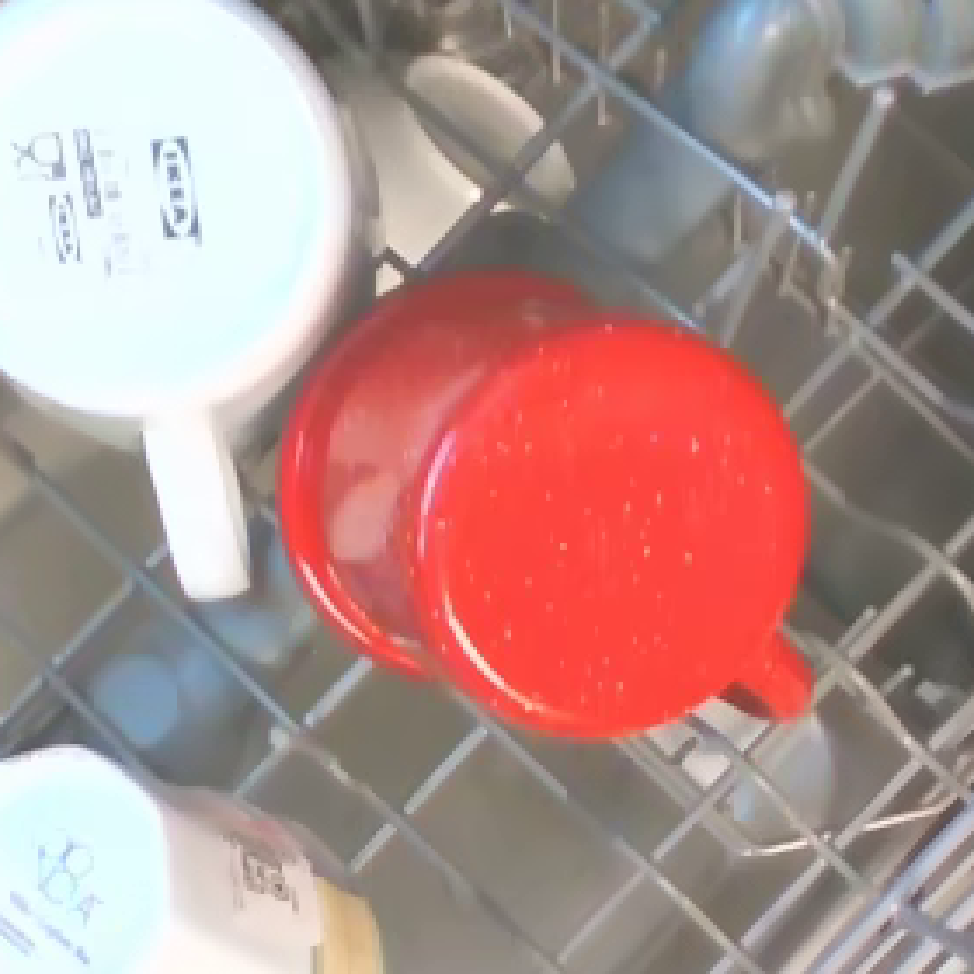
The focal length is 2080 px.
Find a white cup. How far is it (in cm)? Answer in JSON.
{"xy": [140, 206], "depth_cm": 41.5}
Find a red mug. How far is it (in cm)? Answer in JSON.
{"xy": [540, 499], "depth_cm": 38.0}
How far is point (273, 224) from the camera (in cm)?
41.6
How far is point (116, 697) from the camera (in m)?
0.49
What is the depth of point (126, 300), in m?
0.42
